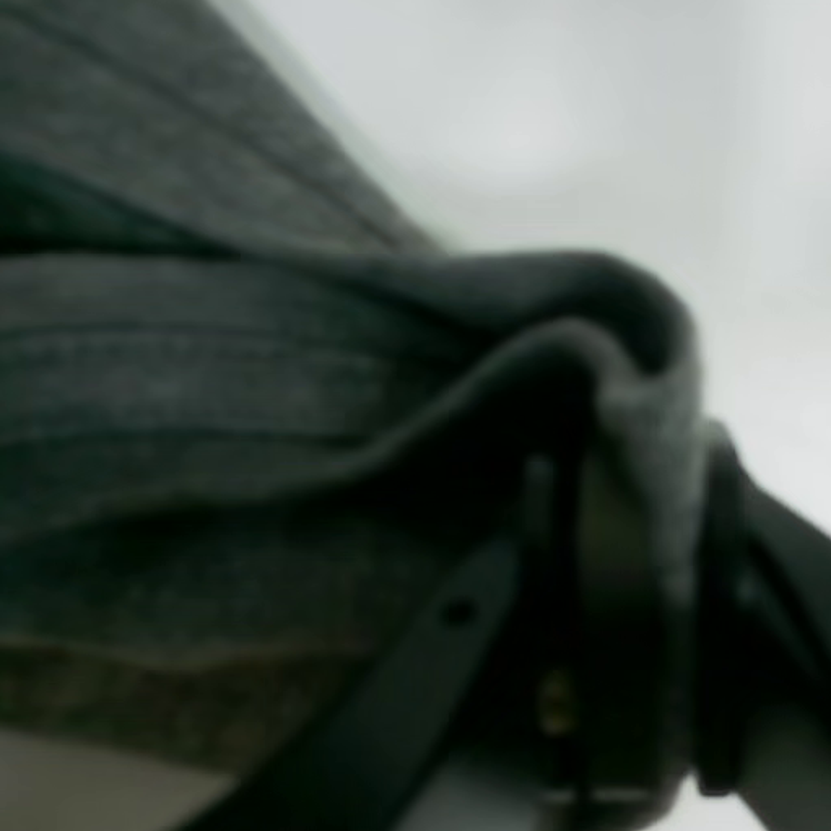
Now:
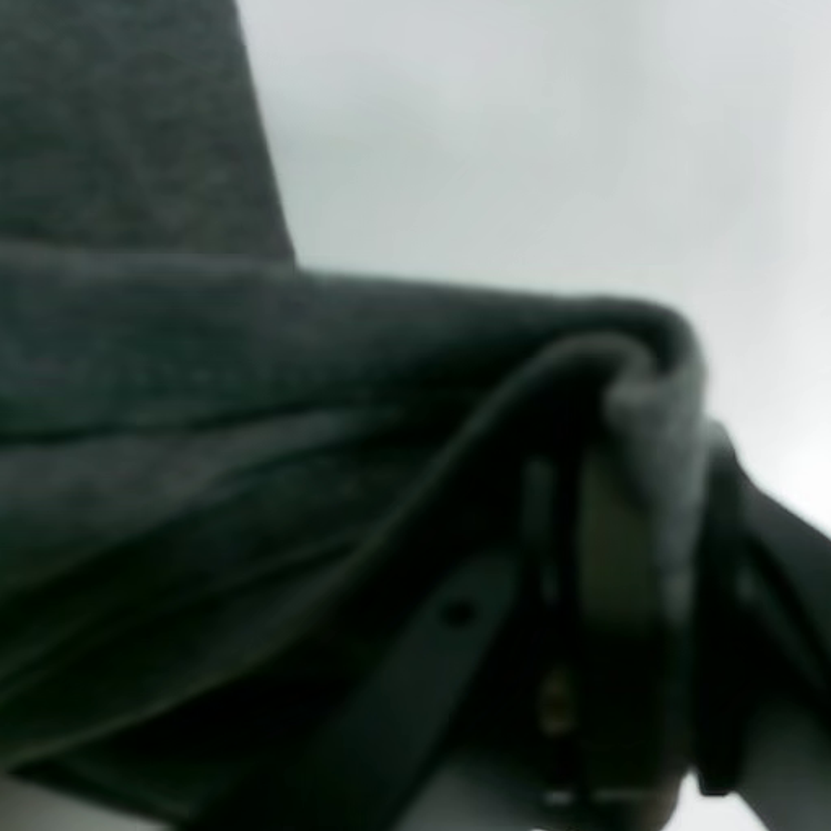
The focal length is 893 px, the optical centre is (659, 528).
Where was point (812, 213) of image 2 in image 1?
out of view
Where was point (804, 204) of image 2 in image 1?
out of view
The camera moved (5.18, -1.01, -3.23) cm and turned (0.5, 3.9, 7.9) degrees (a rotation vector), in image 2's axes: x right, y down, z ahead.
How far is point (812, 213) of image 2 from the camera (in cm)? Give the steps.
In image 1: out of view, so can't triangulate
Depth ≈ 18.7 cm
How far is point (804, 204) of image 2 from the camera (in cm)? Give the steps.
In image 1: out of view, so can't triangulate
Depth ≈ 18.6 cm
